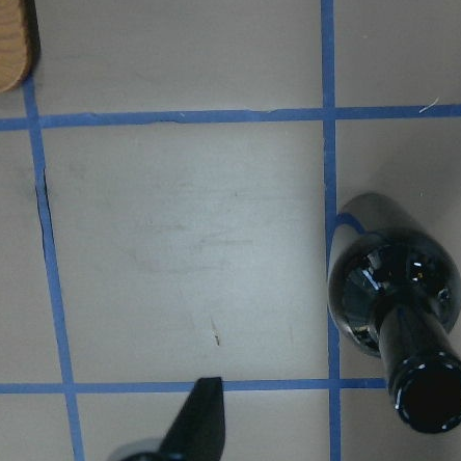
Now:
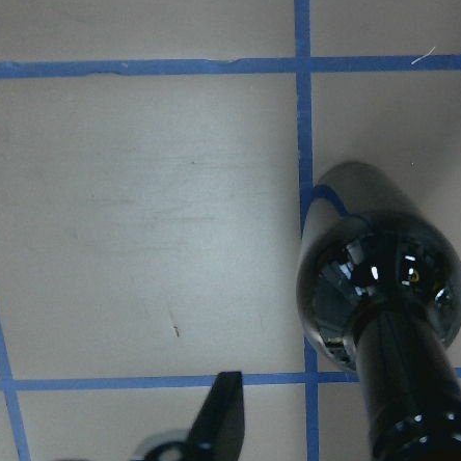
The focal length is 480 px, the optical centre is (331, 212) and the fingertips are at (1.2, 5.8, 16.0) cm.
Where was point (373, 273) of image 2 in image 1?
[389, 274]
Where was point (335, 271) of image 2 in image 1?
[359, 275]
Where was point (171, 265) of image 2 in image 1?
[215, 282]
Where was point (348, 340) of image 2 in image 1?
[371, 327]
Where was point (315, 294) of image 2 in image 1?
[343, 294]
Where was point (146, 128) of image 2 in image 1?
[198, 166]
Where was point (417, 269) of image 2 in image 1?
[423, 273]
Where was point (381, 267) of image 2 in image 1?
[395, 271]
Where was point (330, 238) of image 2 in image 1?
[354, 250]
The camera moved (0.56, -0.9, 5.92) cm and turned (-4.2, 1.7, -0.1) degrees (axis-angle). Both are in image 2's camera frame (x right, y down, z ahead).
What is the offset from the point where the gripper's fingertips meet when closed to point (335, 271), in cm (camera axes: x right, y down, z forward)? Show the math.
In image 1: (359, 275)
Lens distortion: small
With the camera's turn undone = (359, 275) rotated by (4.2, -1.7, 0.1) degrees = (345, 239)
Shift in y = 239 − 271 = -32 px
Pixels from centre = 239 − 212 = 27 px
Depth = (focal length × move down − pixels from centre × move ahead) / shift = (480 × (-0.9) − 27 × 5.92) / (-32) = (-432 − 159.84) / (-32) = -591.84 / (-32) = 18.5 cm
Right of the camera = (x − centre x) × depth / focal length = (335 − 331) × 18.5 / 480 = 0.2 cm
Down from the camera = (y − centre y) × depth / focal length = (271 − 212) × 18.5 / 480 = 2.3 cm
Offset = (right, down, depth) − fingertips = (0.2, 2.3, 18.5) − (1.2, 5.8, 16.0) = (-1.0, -3.5, 2.5) cm
Is that point where the fingertips would close? no
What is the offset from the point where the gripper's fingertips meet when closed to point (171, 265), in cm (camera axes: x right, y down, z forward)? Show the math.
In image 1: (215, 282)
Lens distortion: small
With the camera's turn undone = (215, 282) rotated by (4.2, -1.7, 0.1) degrees = (201, 247)
Shift in x = 201 − 171 = 30 px
Pixels from centre = 201 − 331 = -130 px
Depth = (focal length × move right − pixels from centre × move ahead) / shift = (480 × 0.56 − (-130) × 5.92) / 30 = (268.8 − (-769.6)) / 30 = 1038.4 / 30 = 34.6 cm
Right of the camera = (x − centre x) × depth / focal length = (171 − 331) × 34.6 / 480 = -11.5 cm
Down from the camera = (y − centre y) × depth / focal length = (265 − 212) × 34.6 / 480 = 3.8 cm
Offset = (right, down, depth) − fingertips = (-11.5, 3.8, 34.6) − (1.2, 5.8, 16.0) = (-12.7, -2.0, 18.6) cm
Is that point where the fingertips would close? no
